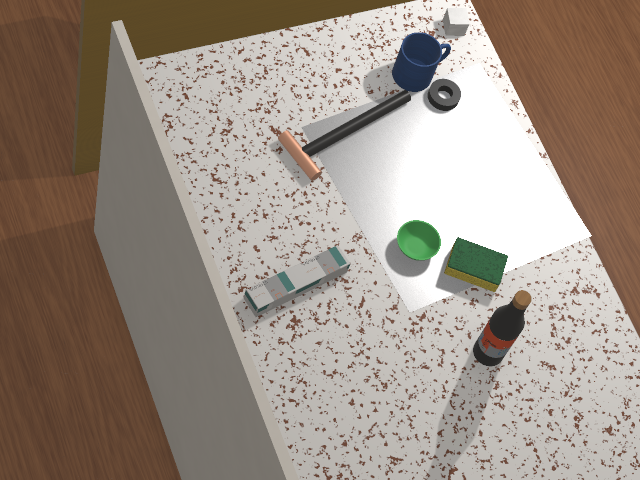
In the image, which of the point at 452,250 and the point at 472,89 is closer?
the point at 452,250

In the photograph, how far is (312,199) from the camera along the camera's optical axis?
296.6 centimetres

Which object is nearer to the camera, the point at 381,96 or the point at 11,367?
the point at 381,96

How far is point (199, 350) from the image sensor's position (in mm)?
2912

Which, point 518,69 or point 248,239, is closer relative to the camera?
point 248,239

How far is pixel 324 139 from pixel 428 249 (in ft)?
0.982

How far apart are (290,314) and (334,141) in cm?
38.5

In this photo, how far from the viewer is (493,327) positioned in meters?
2.750

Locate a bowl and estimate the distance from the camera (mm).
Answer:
(418, 240), 2957 mm

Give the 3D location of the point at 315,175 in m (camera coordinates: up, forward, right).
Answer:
(0.125, 2.969, -0.009)

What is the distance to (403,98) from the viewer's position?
10.123 feet

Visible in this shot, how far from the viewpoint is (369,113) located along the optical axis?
3.052 meters

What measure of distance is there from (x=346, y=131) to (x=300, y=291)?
0.371 meters

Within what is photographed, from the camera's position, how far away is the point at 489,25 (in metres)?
4.145

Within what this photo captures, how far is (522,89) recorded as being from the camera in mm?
4061

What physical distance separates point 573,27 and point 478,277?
1494 millimetres

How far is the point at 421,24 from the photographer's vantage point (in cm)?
321.3

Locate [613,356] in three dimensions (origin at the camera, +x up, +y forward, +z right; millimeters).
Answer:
(-222, 2914, 559)
